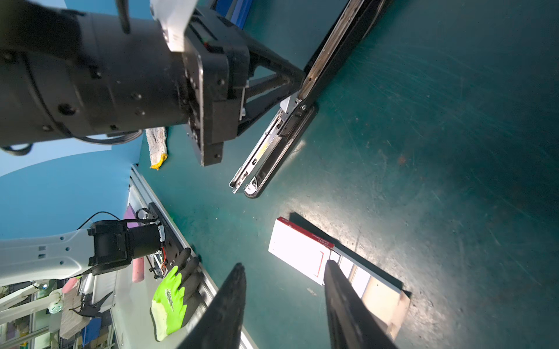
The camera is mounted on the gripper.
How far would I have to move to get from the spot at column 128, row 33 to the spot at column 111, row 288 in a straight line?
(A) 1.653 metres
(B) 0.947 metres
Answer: (B) 0.947 metres
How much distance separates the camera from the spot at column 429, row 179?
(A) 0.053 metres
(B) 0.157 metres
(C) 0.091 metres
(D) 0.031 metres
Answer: (B) 0.157 metres
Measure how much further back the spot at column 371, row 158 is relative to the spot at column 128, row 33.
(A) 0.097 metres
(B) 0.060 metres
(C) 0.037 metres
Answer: (A) 0.097 metres
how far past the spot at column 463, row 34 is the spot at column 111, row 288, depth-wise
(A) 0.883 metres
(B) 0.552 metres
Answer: (B) 0.552 metres
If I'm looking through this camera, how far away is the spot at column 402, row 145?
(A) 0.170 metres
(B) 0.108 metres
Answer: (A) 0.170 metres
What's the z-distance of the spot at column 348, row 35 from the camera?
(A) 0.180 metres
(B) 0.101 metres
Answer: (A) 0.180 metres
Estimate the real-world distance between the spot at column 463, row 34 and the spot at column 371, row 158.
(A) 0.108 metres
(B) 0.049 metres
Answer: (A) 0.108 metres
